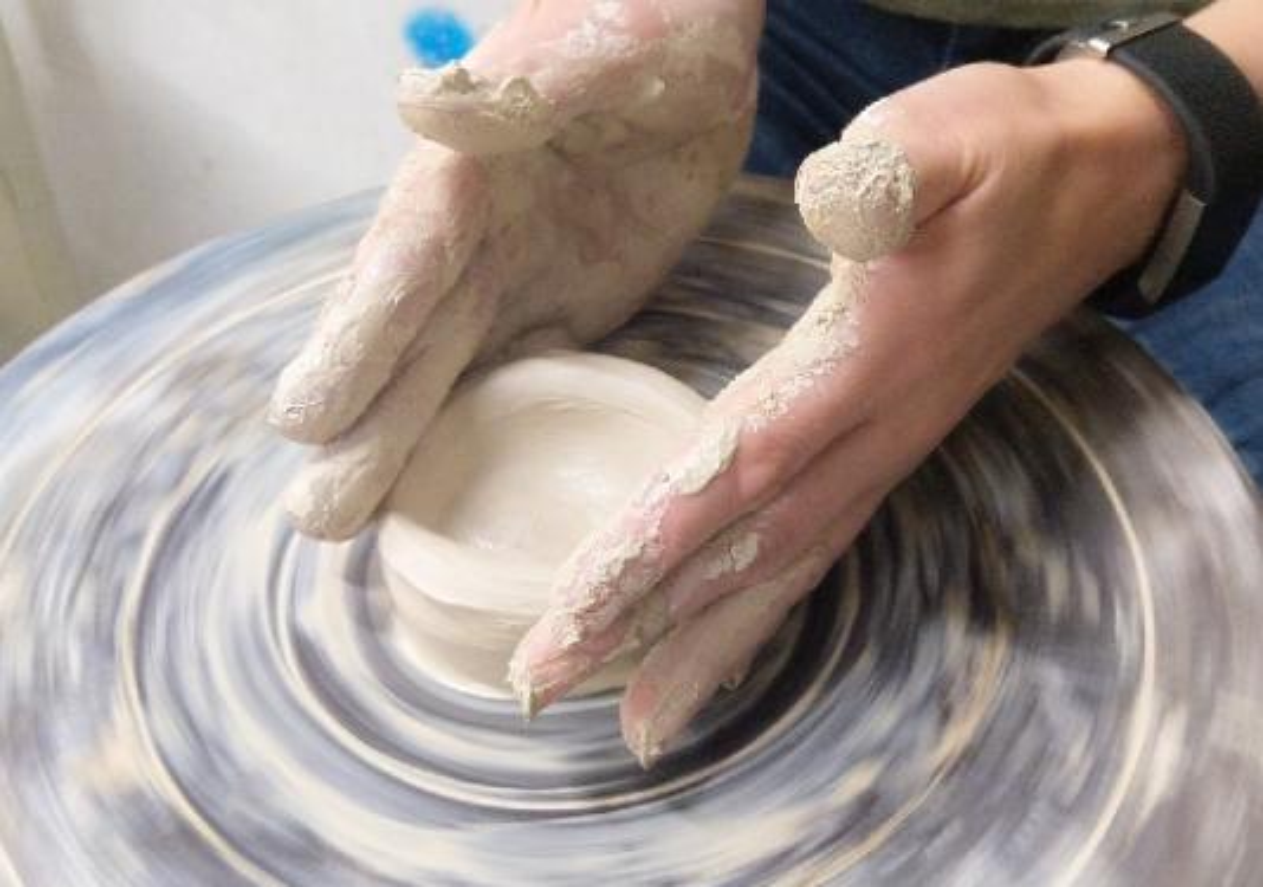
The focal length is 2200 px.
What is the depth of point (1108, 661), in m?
0.500
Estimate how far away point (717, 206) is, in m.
0.637
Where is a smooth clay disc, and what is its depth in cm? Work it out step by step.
Position in the image: (519, 500)
Edges: (410, 646), (625, 360)
Apparent span = √((625 - 410)² + (646 - 360)²) = 358 px
Physical span ≈ 9.0 cm
Distance from the camera = focal length × physical span / apparent span = 2200 × 9.0 / 358 = 55.3 cm
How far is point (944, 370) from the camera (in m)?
0.526
